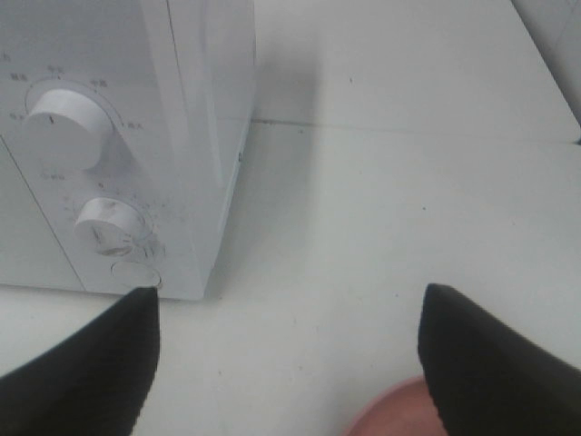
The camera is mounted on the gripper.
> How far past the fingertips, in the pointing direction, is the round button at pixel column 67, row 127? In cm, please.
11.5
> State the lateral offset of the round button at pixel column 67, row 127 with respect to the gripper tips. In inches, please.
4.1 to the left
